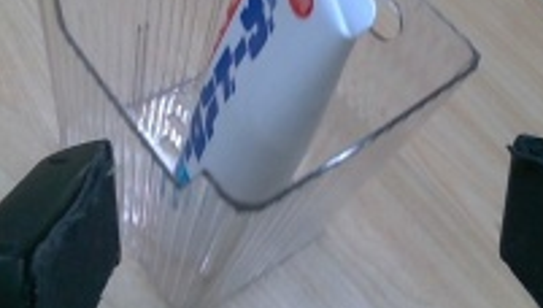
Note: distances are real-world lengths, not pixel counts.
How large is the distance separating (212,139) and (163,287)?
74 mm

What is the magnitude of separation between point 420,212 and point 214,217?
6.35 inches

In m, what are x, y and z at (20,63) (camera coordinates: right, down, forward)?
(-0.117, -0.042, 0.270)

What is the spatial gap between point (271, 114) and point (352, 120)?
0.283ft

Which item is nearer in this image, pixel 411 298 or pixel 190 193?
pixel 190 193

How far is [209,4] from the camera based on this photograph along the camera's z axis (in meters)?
0.25

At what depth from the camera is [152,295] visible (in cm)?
22.8

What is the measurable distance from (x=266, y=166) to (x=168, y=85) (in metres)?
0.13

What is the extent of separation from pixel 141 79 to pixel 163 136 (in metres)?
0.03

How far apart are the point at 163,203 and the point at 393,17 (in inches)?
3.73

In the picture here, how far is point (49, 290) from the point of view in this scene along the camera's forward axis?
0.07 metres

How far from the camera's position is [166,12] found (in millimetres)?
237

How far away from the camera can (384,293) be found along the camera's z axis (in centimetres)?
25.5

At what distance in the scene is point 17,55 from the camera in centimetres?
27.2

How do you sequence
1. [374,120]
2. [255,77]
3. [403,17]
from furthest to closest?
[374,120] > [403,17] > [255,77]

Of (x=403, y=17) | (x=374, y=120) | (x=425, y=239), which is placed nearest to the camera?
(x=403, y=17)

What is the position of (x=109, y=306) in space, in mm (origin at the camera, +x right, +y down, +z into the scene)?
(-61, 57, 221)

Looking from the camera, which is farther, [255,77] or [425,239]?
[425,239]

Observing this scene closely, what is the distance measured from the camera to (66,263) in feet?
0.24

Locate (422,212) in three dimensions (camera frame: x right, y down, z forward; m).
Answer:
(0.072, 0.028, 0.283)

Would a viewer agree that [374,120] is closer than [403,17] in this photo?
No

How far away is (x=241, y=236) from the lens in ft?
0.49

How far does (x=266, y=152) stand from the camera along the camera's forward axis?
15.2 centimetres
